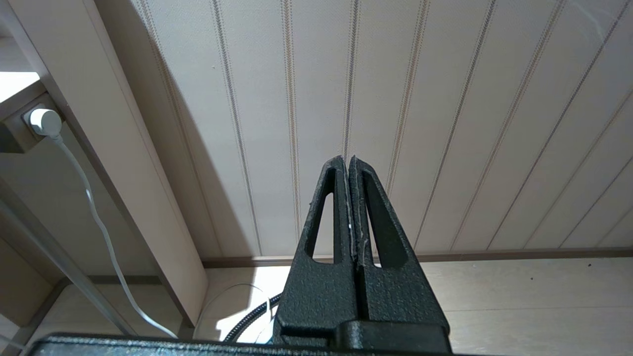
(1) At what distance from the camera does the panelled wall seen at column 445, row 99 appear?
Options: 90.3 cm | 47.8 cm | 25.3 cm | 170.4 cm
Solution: 47.8 cm
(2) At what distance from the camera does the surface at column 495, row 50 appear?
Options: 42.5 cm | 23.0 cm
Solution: 42.5 cm
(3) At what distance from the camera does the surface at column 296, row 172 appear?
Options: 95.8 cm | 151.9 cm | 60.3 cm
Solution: 60.3 cm
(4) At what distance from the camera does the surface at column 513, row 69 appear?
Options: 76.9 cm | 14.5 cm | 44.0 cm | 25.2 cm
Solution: 44.0 cm
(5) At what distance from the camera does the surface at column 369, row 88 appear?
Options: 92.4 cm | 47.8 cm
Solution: 47.8 cm
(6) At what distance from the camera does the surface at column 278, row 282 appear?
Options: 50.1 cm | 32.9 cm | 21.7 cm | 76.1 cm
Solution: 76.1 cm
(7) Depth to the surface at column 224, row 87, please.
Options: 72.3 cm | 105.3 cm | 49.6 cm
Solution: 49.6 cm
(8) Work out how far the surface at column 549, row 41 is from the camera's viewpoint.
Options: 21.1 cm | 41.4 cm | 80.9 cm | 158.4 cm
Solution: 41.4 cm
